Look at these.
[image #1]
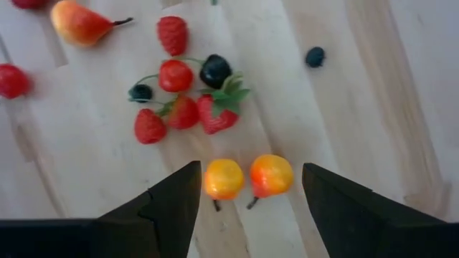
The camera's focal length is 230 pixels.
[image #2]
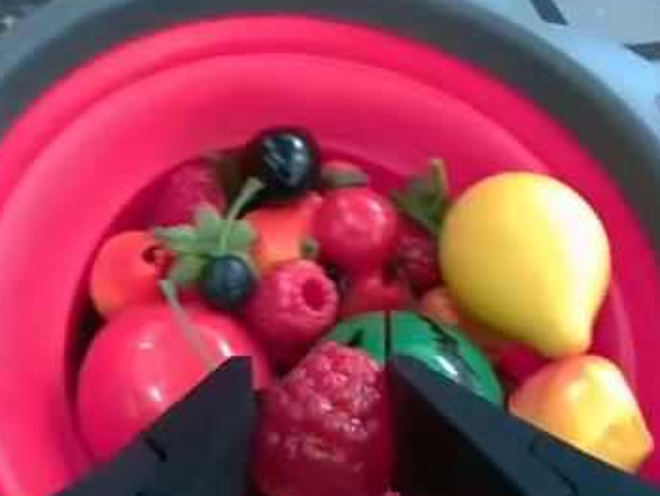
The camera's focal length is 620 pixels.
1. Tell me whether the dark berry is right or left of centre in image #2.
Left.
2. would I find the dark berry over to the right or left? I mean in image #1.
Right.
